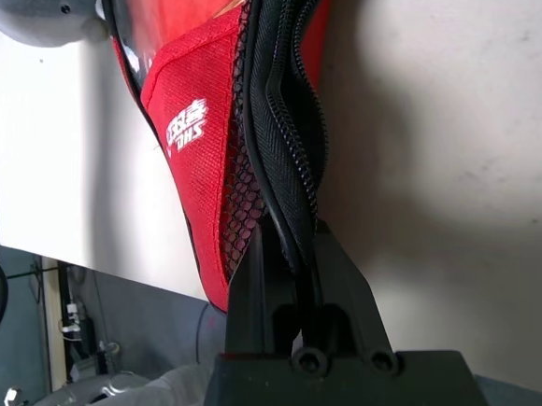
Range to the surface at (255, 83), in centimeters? 10.6 centimeters
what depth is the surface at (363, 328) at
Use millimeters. 81 millimeters
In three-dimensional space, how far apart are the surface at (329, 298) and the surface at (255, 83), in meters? 0.063 meters
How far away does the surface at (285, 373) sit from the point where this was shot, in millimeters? 61 millimeters
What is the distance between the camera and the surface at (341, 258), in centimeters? 10.3 centimeters
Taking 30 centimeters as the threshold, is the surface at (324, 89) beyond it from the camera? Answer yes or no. no
